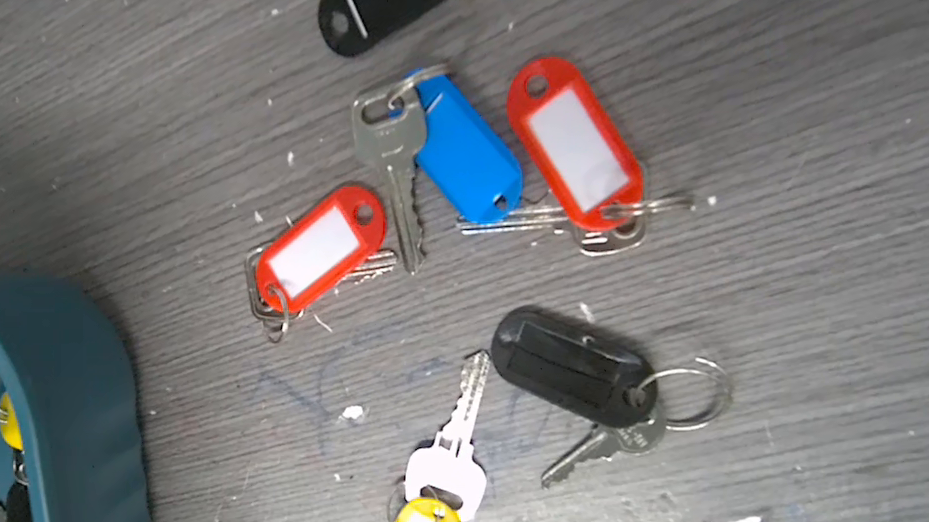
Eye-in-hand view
gripper aperture needed for the black-tagged key at (557, 359)?
2.3 cm.
how long the black-tagged key at (557, 359) in real life
4.9 cm.
What's the depth to the bare silver key at (443, 472)?
22.2 cm.
At what distance from the camera does the black-tagged key at (557, 359) appear?
20.1 cm.
